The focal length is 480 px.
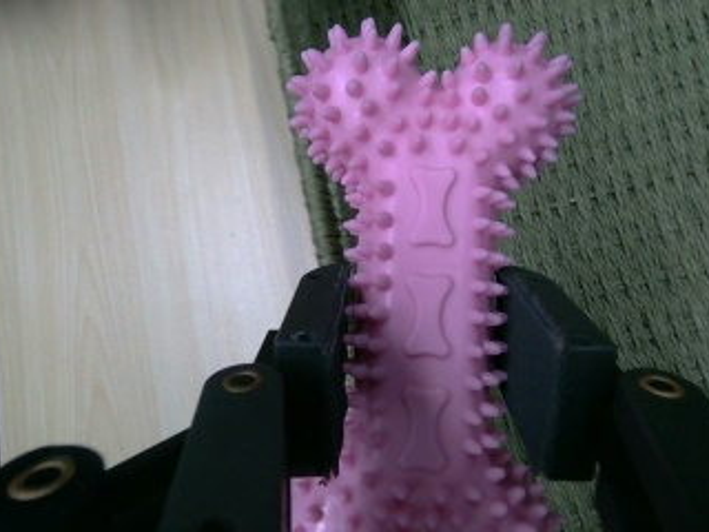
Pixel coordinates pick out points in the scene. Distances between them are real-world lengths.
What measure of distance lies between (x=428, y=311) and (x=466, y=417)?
1.7cm

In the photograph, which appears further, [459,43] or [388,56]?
[459,43]

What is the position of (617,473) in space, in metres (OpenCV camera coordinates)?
(0.035, 0.027, 0.062)

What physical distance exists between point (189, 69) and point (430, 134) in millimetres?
296

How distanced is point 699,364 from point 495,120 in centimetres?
22.8

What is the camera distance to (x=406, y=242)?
78mm

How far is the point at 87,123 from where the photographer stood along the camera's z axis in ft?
1.092

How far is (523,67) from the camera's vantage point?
3.08 inches

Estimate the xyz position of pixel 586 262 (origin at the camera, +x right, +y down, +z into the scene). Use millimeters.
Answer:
(124, -2, 252)

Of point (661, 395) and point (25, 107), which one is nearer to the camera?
point (661, 395)

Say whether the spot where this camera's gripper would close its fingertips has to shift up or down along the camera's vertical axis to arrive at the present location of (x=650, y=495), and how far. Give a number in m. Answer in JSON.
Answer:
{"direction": "down", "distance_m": 0.018}

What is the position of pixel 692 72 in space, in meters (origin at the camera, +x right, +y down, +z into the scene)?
(0.189, -0.108, 0.259)

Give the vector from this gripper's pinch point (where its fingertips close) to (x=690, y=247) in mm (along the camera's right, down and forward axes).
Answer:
(162, -16, 132)

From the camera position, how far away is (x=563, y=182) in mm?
262

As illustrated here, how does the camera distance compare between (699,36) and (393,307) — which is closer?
(393,307)

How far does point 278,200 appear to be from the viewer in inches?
11.61

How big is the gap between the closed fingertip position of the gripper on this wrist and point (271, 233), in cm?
19.2

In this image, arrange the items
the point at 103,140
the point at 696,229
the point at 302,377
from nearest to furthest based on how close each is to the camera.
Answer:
the point at 302,377, the point at 696,229, the point at 103,140

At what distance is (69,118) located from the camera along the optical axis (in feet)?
1.104

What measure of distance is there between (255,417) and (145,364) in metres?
0.263

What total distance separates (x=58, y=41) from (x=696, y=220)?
42.9 cm

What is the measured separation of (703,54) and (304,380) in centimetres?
31.0

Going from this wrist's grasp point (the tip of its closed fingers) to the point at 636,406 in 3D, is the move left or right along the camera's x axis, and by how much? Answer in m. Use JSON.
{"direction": "right", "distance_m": 0.022}

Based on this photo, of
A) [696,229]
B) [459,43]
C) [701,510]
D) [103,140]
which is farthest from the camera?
[103,140]

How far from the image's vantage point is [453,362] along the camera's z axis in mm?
75

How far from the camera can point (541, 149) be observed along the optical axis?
3.22 inches

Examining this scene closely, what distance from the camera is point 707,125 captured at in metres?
0.253
